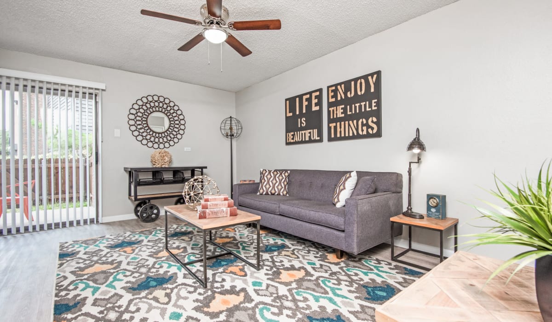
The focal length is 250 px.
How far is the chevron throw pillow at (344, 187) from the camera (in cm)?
280.1
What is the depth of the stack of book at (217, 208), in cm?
226.6
